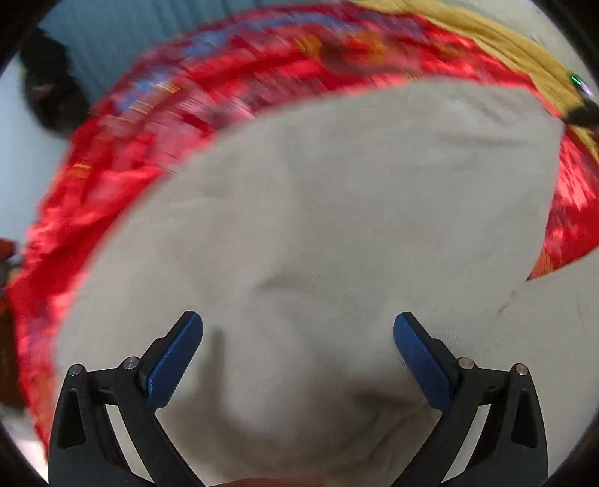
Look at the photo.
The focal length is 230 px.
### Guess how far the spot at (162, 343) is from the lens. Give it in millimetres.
77 mm

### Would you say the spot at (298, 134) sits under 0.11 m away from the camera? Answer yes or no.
No

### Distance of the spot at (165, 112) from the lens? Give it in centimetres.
23.1 cm

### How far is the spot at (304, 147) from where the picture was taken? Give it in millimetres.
173 mm

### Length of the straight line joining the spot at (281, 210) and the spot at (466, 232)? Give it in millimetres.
117 mm

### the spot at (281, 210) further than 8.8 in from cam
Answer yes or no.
No

